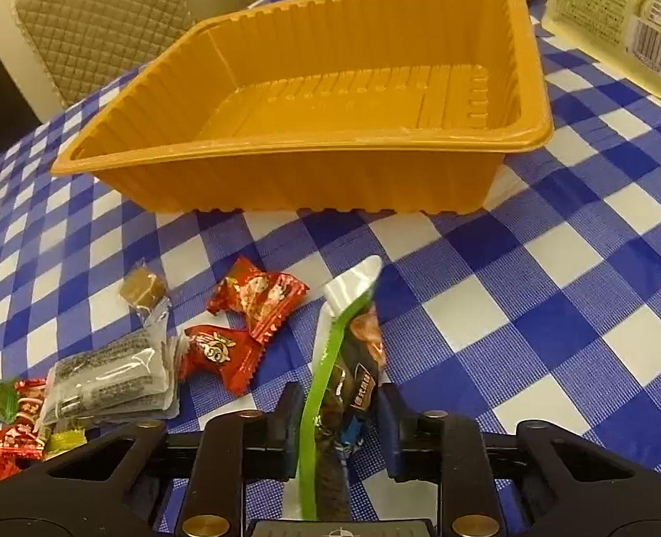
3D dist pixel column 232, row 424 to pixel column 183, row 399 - 12.2 cm
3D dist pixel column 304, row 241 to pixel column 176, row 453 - 16.1 cm
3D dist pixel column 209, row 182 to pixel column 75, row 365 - 12.0 cm
